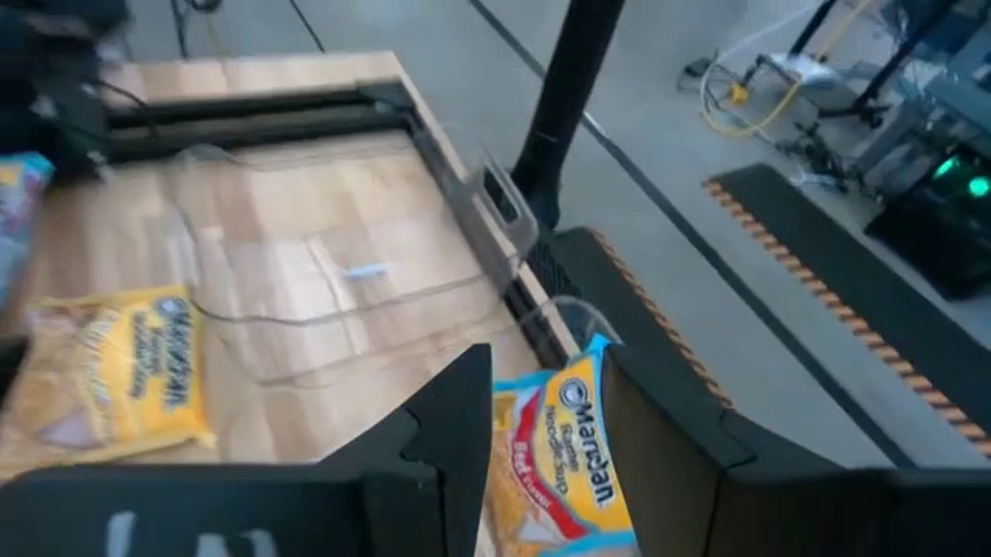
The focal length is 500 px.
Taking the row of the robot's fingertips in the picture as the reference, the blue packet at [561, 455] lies below it.
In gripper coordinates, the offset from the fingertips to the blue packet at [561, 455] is 23 millimeters to the right, 173 millimeters down and 177 millimeters forward.
